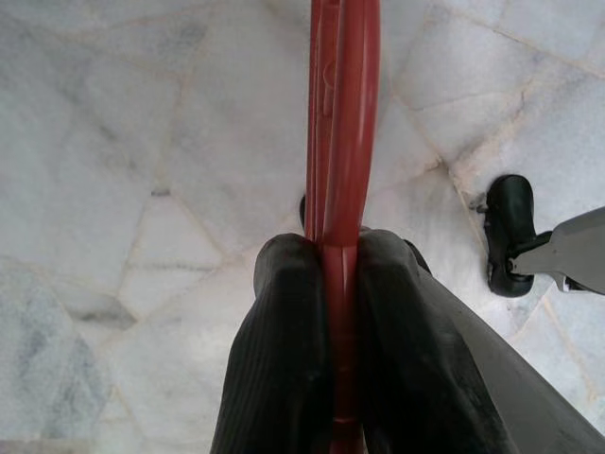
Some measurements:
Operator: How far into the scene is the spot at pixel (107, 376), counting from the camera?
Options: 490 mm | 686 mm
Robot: 686 mm
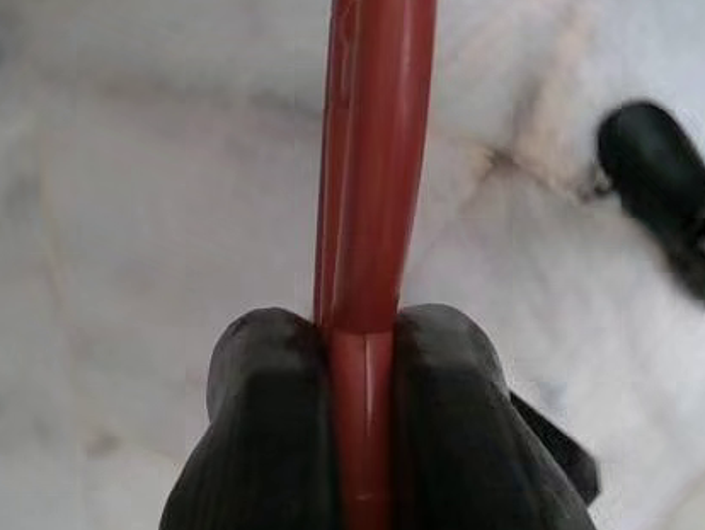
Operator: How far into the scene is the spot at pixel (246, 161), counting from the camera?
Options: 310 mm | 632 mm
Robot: 632 mm
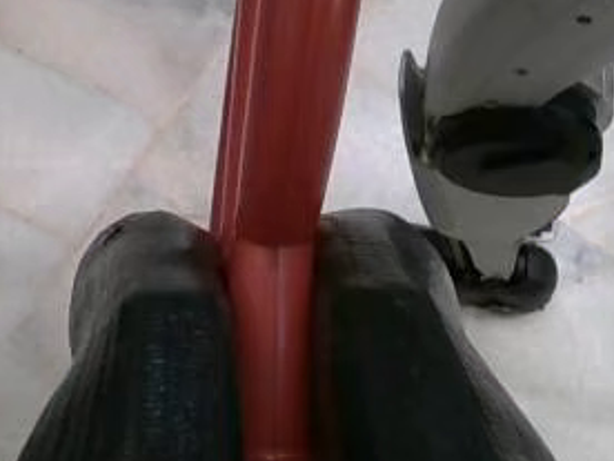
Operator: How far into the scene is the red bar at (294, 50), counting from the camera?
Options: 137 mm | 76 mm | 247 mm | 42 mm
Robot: 76 mm
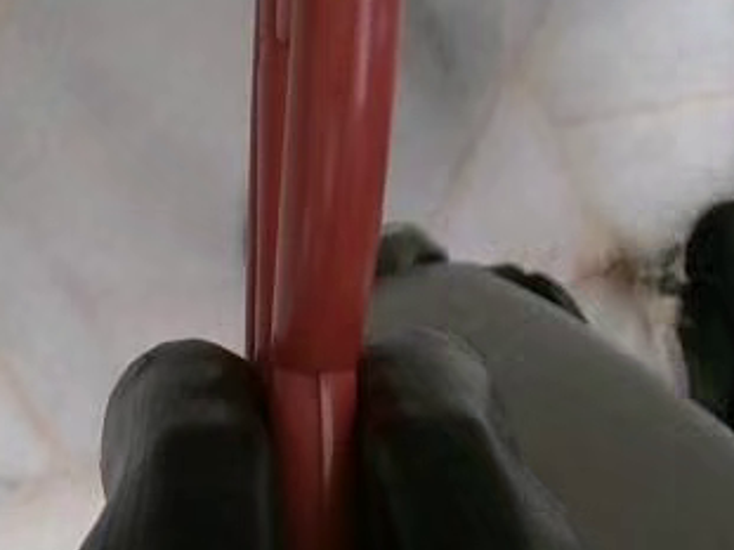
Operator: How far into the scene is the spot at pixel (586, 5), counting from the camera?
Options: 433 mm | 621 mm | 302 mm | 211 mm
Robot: 621 mm
